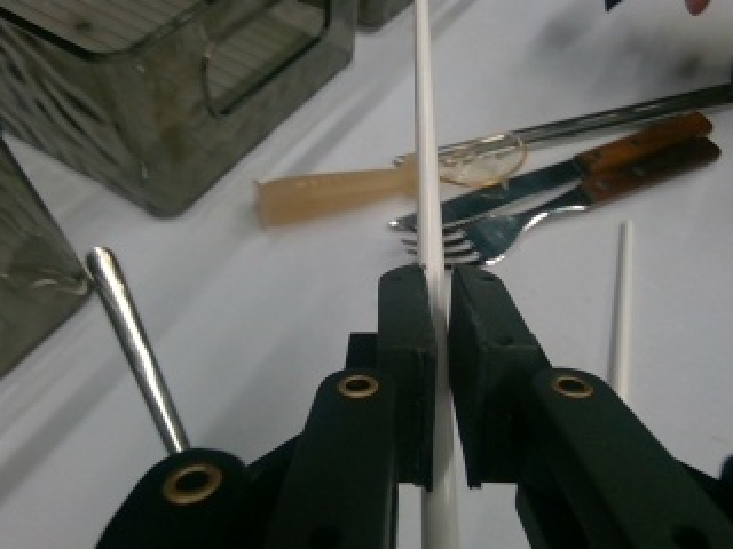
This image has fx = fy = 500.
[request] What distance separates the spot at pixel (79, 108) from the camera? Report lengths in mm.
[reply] 178 mm
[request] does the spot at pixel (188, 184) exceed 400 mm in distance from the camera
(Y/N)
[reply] N
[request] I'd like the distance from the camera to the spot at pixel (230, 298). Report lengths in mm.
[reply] 195 mm
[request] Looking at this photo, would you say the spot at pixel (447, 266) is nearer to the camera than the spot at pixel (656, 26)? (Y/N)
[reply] Y
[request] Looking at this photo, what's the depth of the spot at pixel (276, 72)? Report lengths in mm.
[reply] 220 mm
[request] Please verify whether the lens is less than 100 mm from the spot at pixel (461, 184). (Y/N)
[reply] N
